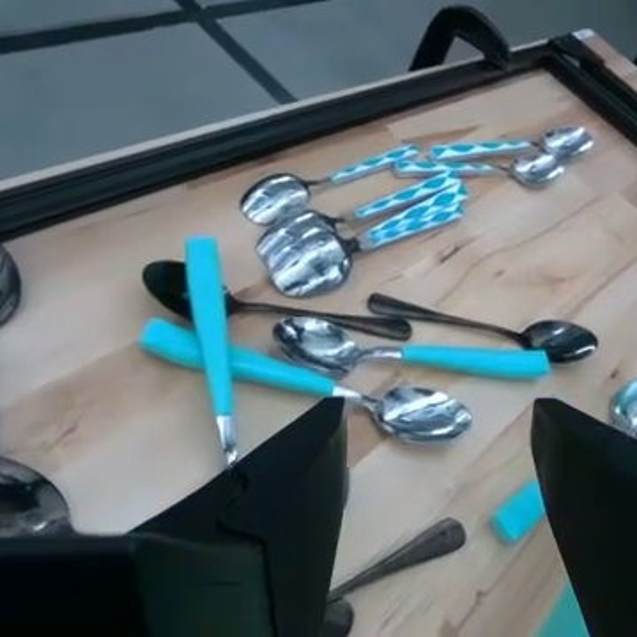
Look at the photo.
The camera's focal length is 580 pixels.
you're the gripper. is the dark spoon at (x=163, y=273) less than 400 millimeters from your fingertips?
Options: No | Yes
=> Yes
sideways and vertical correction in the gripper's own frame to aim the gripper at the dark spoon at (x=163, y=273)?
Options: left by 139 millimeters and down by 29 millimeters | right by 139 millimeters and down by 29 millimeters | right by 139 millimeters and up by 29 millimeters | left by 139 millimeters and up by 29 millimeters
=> left by 139 millimeters and down by 29 millimeters
